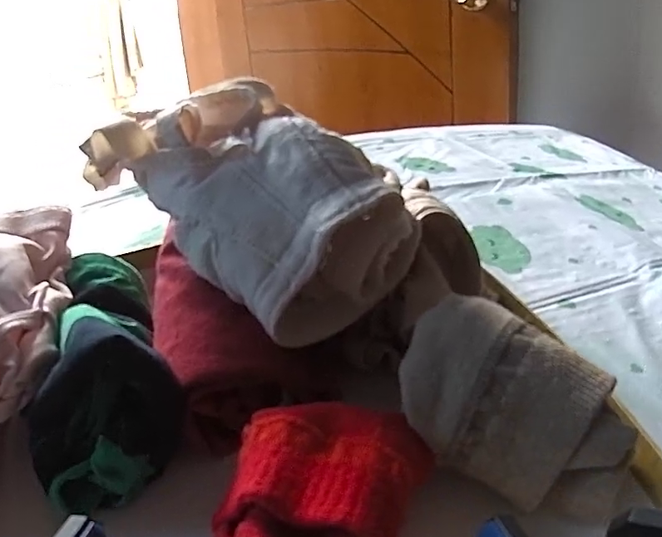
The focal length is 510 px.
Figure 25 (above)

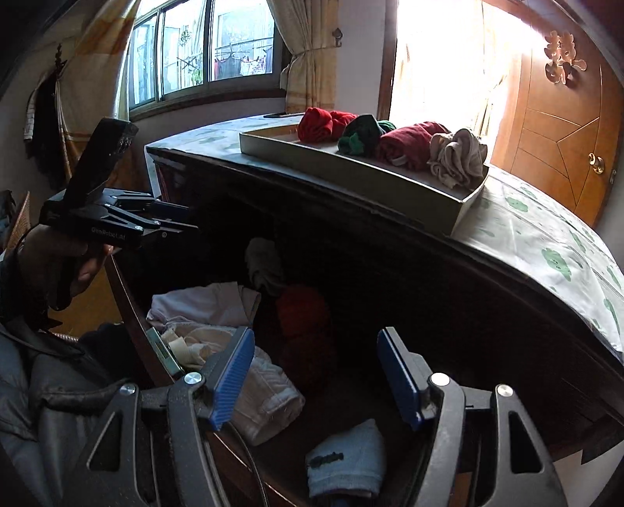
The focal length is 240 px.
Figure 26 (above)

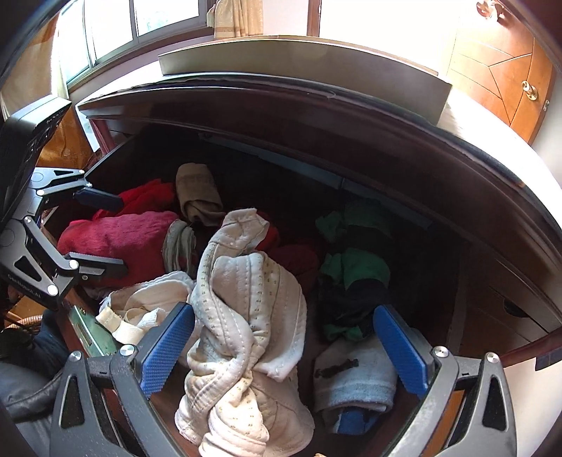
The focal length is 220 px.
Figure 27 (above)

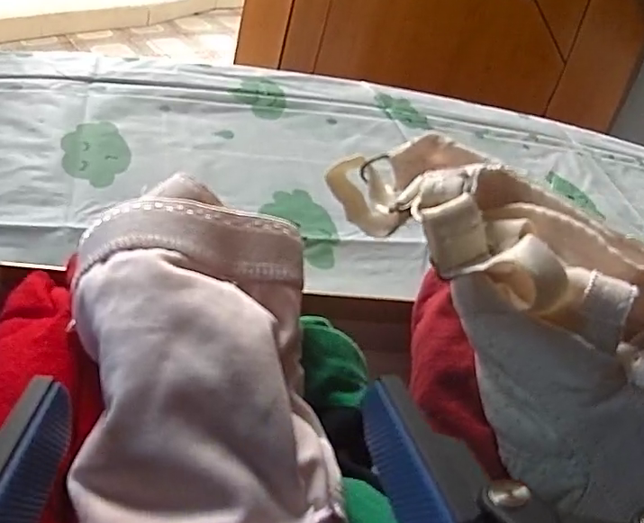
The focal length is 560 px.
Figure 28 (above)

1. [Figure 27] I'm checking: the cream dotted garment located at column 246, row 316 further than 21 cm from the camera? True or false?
false
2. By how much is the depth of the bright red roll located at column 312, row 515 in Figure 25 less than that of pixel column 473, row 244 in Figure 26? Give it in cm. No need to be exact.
6
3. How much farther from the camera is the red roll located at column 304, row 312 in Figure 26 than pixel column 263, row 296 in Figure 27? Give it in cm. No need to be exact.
15
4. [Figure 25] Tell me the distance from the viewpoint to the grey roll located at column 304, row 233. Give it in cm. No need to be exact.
15
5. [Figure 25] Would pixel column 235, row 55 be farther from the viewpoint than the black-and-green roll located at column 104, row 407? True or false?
true
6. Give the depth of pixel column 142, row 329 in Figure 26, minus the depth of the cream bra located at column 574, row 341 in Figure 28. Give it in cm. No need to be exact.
5
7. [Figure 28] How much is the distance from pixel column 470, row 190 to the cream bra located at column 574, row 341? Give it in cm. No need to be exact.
5
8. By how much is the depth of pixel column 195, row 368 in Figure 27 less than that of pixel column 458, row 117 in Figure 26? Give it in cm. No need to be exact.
185
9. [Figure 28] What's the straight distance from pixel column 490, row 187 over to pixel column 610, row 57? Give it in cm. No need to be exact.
80
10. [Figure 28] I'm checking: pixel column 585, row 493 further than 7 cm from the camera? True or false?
true
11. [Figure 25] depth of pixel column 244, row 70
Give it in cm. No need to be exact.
129
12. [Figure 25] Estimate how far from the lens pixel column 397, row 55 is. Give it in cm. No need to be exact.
99
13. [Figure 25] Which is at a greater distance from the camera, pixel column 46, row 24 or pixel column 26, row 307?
pixel column 46, row 24
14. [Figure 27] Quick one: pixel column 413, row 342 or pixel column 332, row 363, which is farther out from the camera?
pixel column 332, row 363
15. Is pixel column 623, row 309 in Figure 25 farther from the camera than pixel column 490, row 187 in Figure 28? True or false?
true
